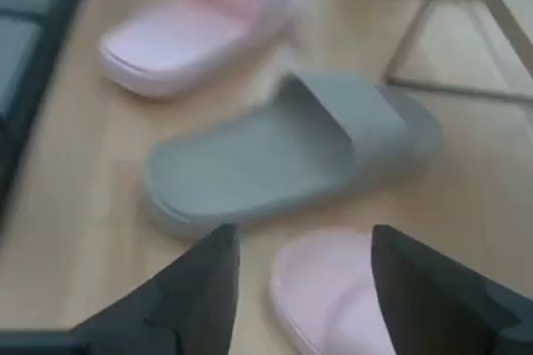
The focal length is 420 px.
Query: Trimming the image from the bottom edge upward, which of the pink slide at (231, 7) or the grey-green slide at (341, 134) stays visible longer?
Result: the pink slide
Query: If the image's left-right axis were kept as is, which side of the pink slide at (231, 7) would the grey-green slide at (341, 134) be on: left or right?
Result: right
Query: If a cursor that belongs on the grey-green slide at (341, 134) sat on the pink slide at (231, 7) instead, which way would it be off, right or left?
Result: left
